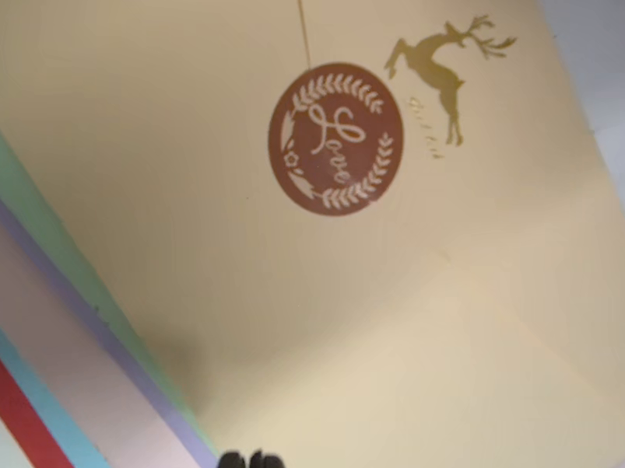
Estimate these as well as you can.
I'd like the distance from the camera to pixel (61,213). -> 114 millimetres
Distance of pixel (435,406) from camera < 300 millimetres? -> yes
Need depth of pixel (345,141) from the camera. -> 122 millimetres
Which is nearer to the camera, would you say: pixel (48,43) or pixel (517,166)? -> pixel (48,43)
Judging from the image, how far is pixel (48,43) from pixel (517,166)? -> 112 millimetres
what is distance of pixel (226,136) to the camera -> 116 millimetres
What distance is pixel (89,213) from the camera at? -> 115 millimetres
